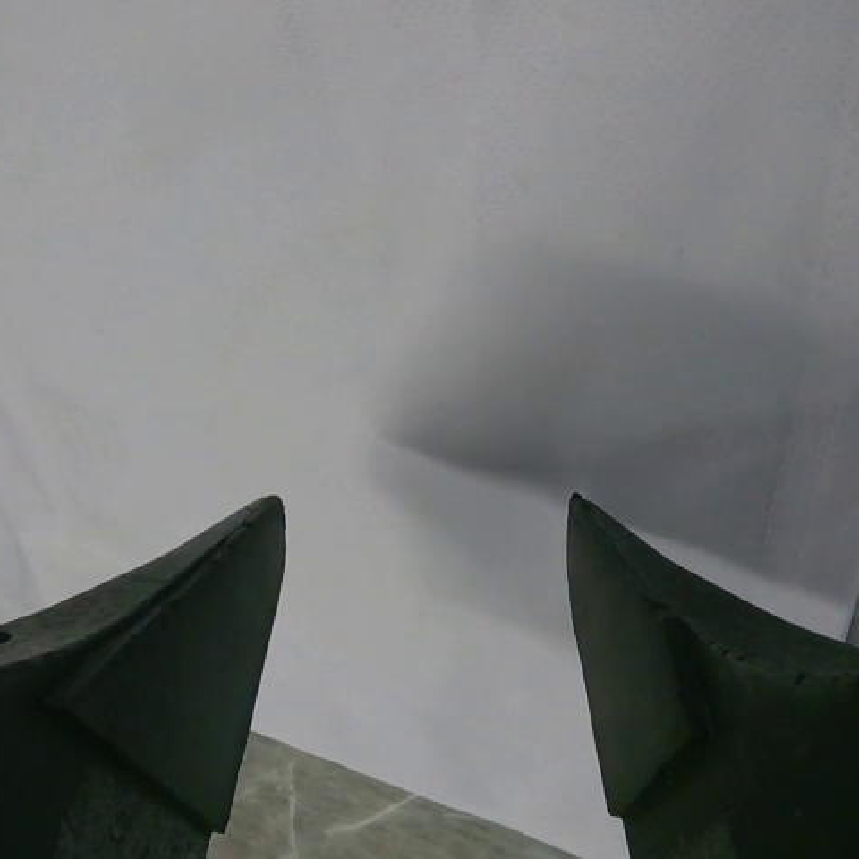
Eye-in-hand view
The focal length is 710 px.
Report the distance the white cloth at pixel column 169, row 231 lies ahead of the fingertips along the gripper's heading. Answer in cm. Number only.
6
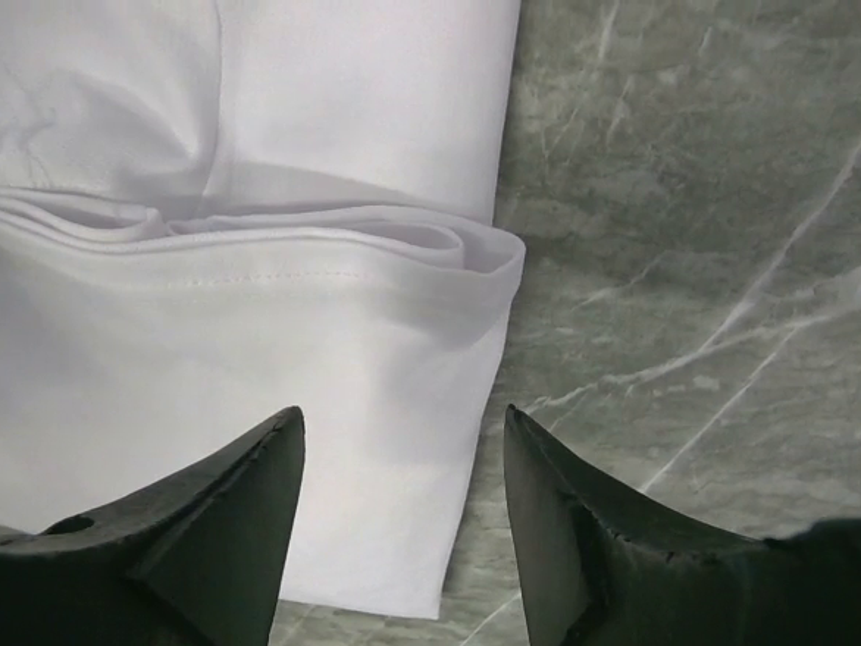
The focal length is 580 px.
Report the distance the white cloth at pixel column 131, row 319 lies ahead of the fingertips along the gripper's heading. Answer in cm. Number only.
5
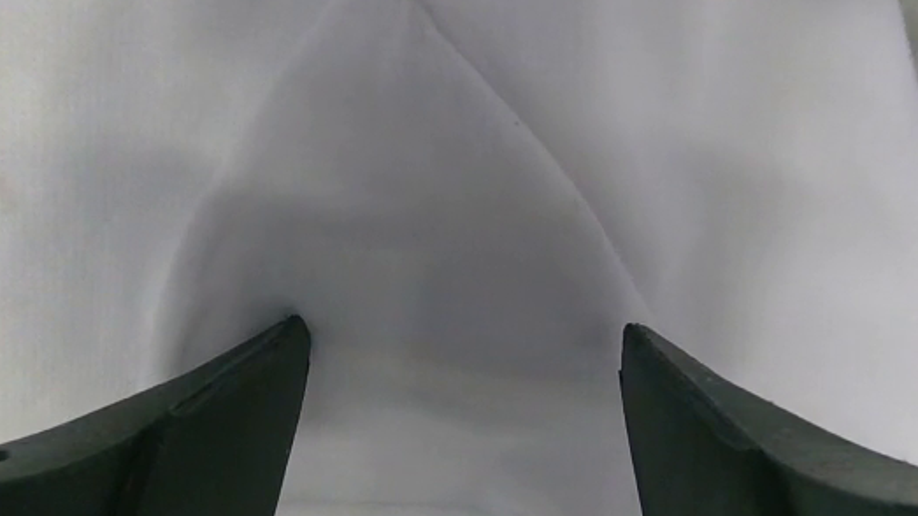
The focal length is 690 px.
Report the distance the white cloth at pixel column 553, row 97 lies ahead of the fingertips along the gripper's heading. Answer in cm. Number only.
3
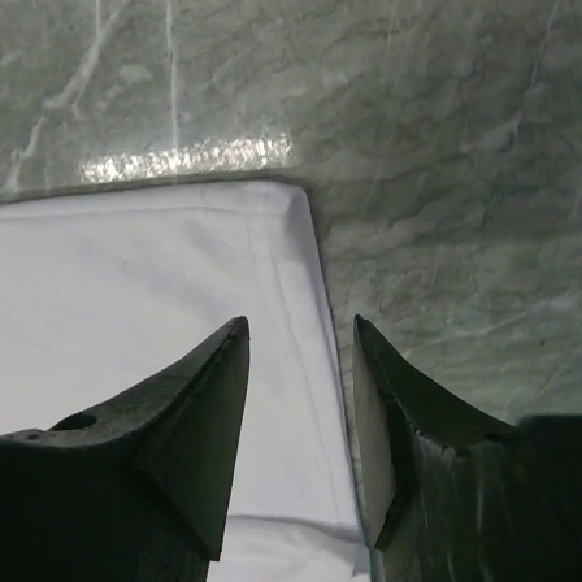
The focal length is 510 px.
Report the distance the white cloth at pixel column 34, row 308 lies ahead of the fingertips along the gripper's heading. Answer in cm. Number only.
4
